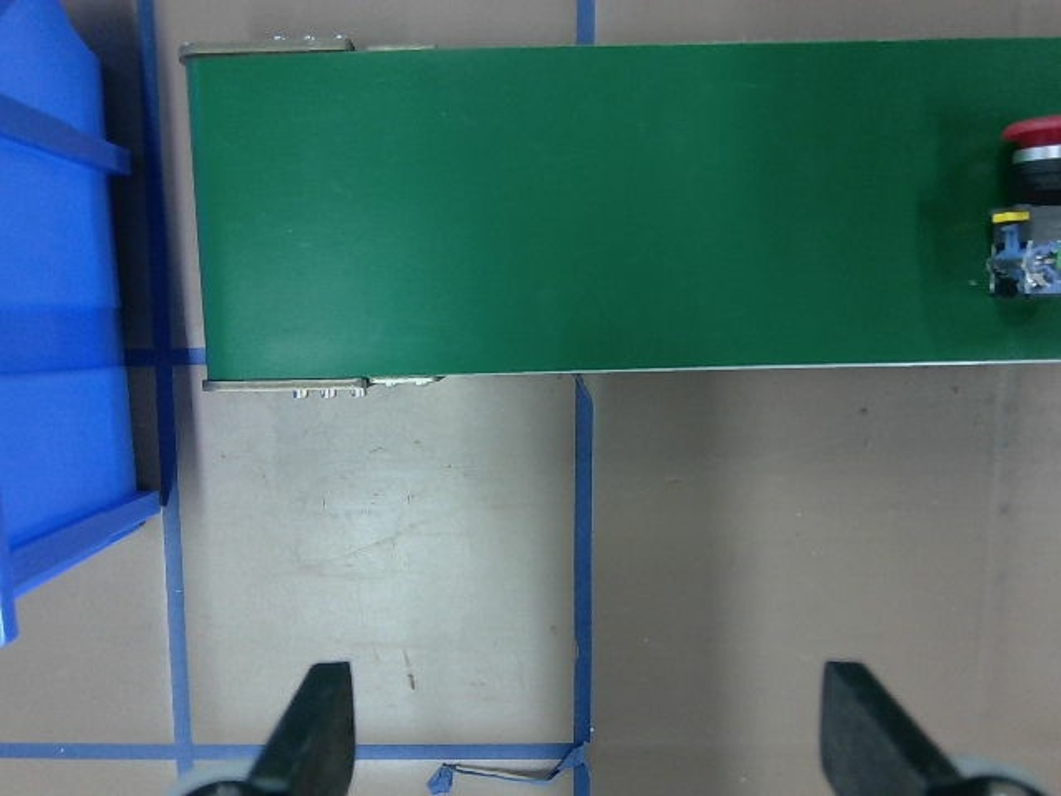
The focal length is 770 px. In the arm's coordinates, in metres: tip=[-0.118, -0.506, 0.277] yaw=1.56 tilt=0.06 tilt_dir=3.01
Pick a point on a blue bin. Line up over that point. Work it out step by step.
Blue bin: at (72, 501)
Where the gripper would land: (557, 471)
Offset right in the image ~ -0.241 m
Offset up in the image ~ 0.001 m
Image right, in the arm's axes = (cos(yaw), sin(yaw)) = (cos(1.56), sin(1.56)) = (0.011, 1.000)
Image up, in the arm's axes = (-sin(yaw), cos(yaw)) = (-1.000, 0.011)
Move = offset right * image right + offset up * image up = -0.241 * (0.011, 1.000) + 0.001 * (-1.000, 0.011) = (-0.004, -0.241) m
Goal = tip + move = (-0.118, -0.506) + (-0.004, -0.241) = (-0.122, -0.747) m
Distance to move = sqrt((-0.004)**2 + (-0.241)**2) = 0.241 m
Lined up before the move (within 0.02 m)? 0.241 >= 0.02, so no
